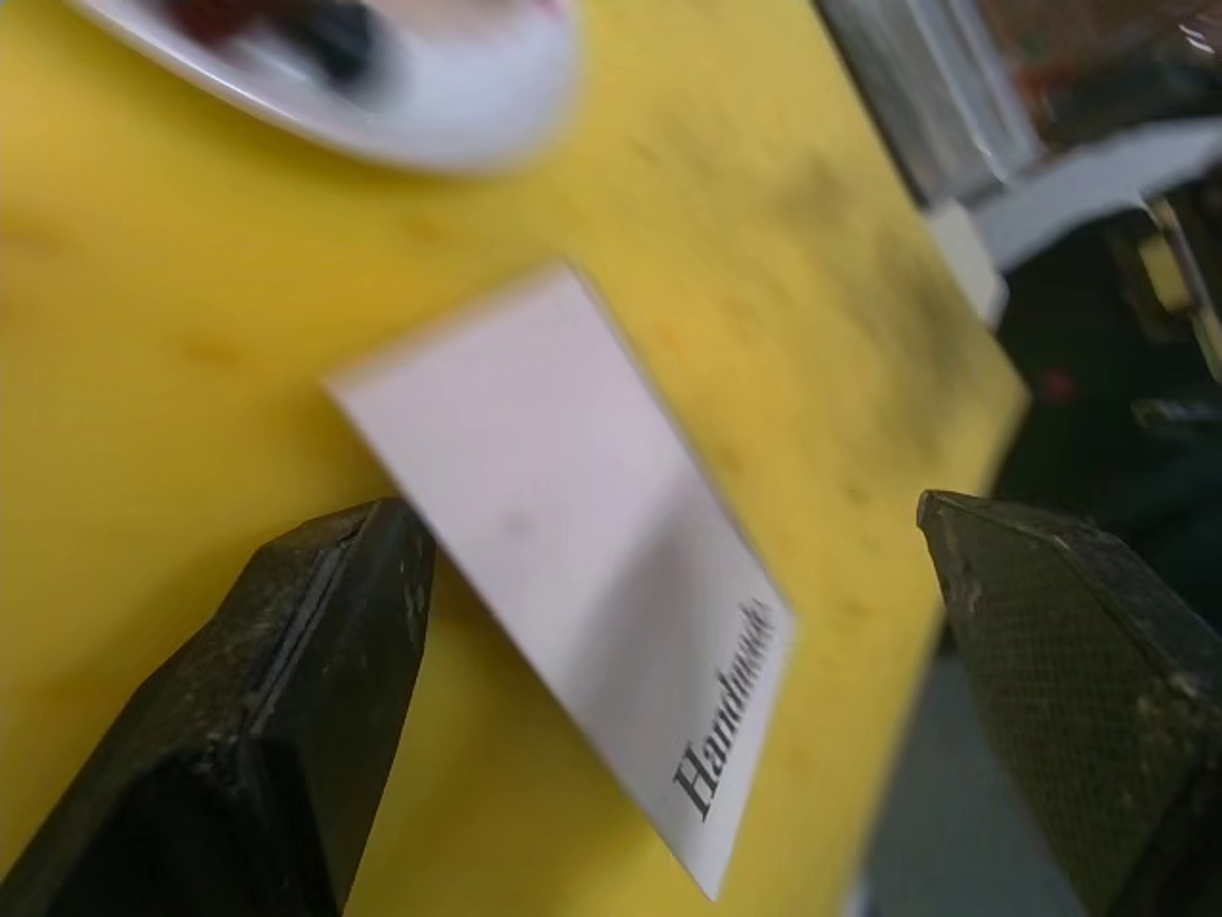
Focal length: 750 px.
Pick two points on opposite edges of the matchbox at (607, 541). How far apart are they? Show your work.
Physical size: about 8.0 cm
Opposite edges: (447, 324), (759, 748)
Size in the image = sqrt((759 - 447)^2 + (748 - 324)^2) = 526 px
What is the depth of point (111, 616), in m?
0.07
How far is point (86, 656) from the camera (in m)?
0.07
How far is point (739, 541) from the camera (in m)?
0.14
